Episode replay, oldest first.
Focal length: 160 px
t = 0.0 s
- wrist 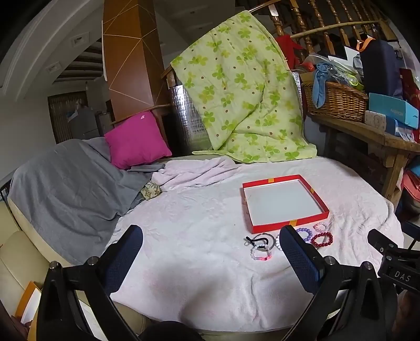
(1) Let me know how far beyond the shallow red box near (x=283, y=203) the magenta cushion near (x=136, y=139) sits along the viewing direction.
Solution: Approximately 37.6 centimetres.
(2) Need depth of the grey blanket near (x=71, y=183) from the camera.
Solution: Approximately 54.8 centimetres.
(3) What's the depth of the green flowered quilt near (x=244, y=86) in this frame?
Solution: Approximately 97.5 centimetres.
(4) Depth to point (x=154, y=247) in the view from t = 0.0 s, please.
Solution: Approximately 47.2 centimetres.
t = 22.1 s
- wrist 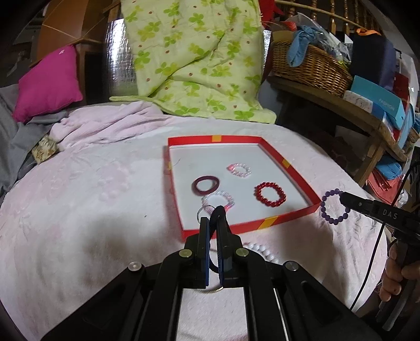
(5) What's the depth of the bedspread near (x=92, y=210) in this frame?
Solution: Approximately 21.8 centimetres.
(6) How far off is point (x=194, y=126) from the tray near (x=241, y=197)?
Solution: Approximately 36.7 centimetres.
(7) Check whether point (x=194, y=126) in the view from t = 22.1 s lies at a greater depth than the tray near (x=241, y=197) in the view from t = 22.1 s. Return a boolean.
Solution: True
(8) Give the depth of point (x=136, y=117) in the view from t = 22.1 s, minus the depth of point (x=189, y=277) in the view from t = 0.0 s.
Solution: 10.8 centimetres.
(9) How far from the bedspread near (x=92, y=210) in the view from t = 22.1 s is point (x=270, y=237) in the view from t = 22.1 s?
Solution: Approximately 29.5 centimetres.
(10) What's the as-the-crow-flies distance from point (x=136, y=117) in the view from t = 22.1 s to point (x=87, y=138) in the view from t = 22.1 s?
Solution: Approximately 19.4 centimetres.
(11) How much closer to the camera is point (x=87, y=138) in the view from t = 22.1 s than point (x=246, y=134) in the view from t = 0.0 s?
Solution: 66.1 centimetres.
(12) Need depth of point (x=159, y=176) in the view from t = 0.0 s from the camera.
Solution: Approximately 87.6 centimetres.
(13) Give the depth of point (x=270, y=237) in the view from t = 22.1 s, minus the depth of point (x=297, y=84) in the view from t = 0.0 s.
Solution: -68.7 centimetres.
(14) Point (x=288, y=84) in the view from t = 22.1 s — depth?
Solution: Approximately 70.1 centimetres.
